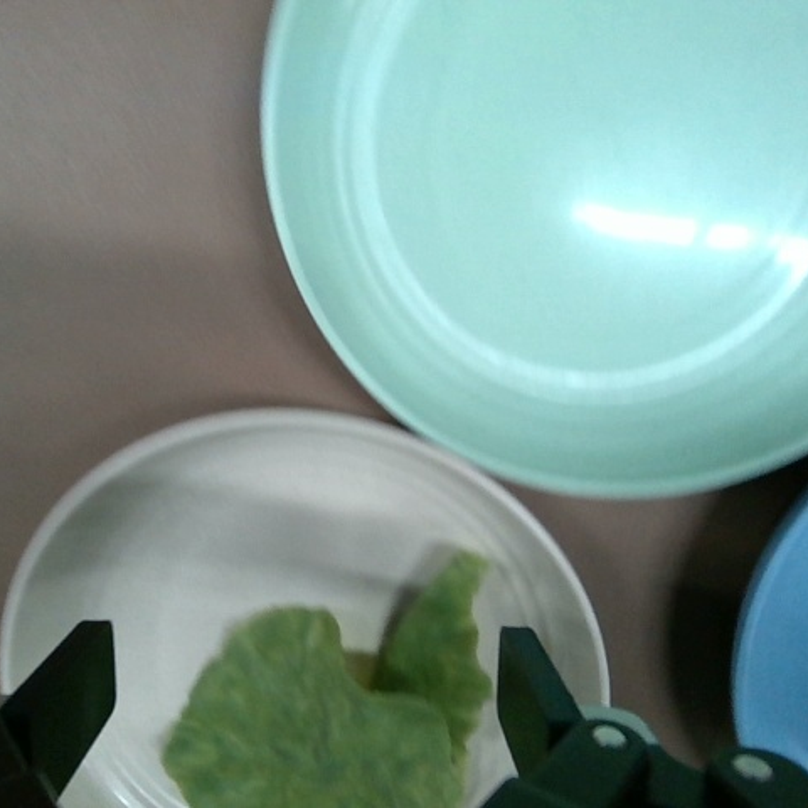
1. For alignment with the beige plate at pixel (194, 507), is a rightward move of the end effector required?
no
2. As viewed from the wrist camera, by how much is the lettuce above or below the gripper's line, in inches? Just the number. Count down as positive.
1.9
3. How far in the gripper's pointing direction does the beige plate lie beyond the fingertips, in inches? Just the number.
2.0
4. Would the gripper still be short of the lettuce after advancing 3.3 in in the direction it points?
no
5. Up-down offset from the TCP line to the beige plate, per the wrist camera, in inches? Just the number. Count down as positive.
-1.0
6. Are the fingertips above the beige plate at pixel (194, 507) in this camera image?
no
